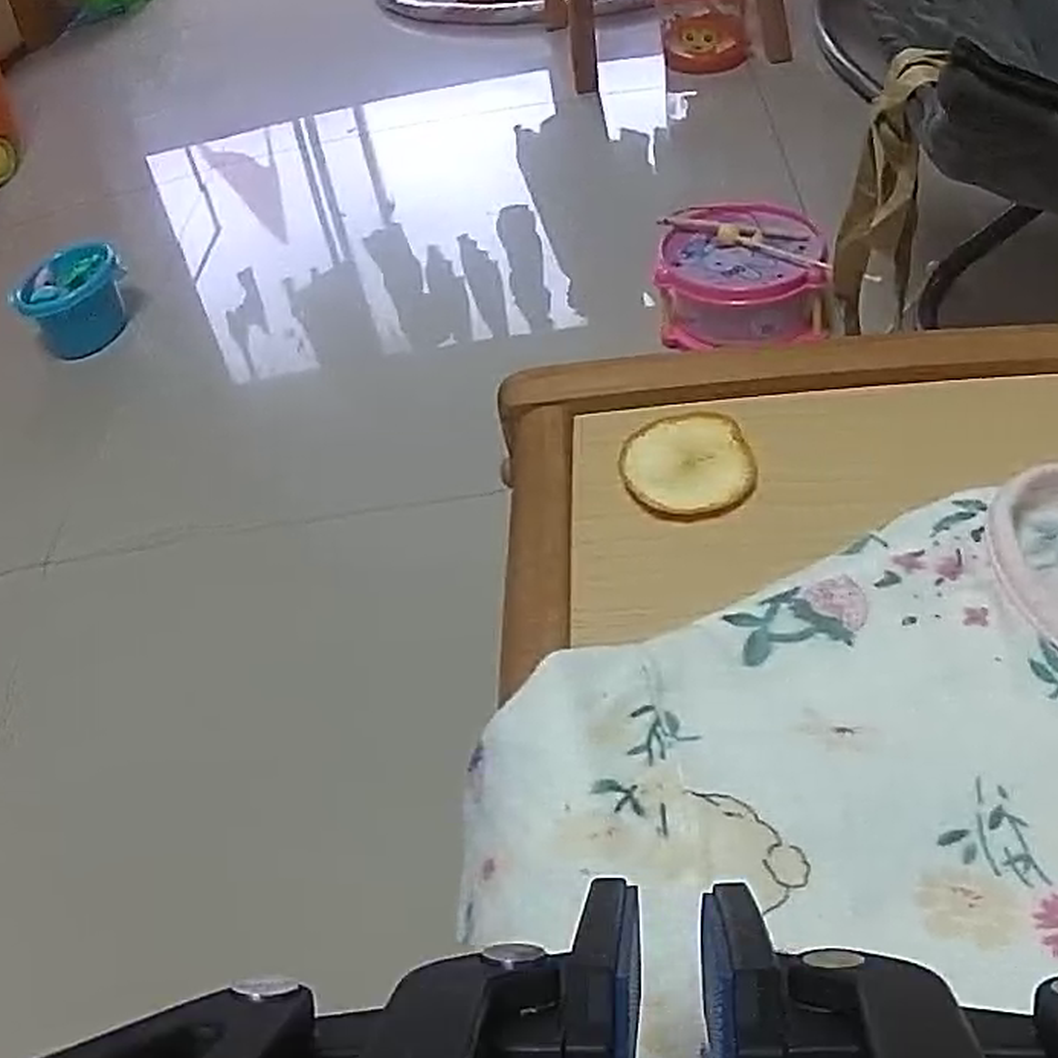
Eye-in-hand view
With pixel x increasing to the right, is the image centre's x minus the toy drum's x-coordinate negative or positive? negative
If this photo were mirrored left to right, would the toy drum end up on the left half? yes
